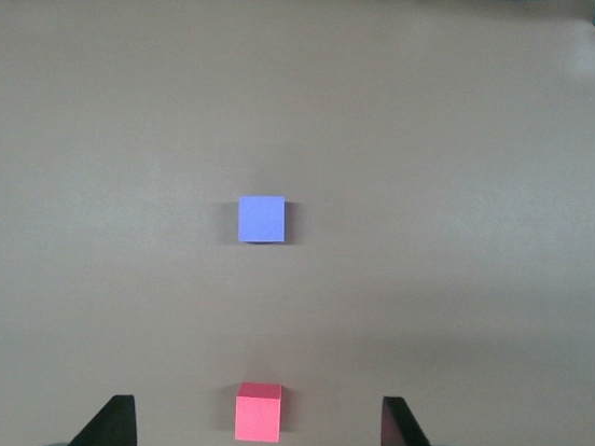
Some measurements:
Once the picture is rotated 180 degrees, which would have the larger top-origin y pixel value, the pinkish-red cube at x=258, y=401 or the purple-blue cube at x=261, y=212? the purple-blue cube
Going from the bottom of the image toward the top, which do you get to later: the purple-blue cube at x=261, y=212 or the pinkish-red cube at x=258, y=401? the purple-blue cube
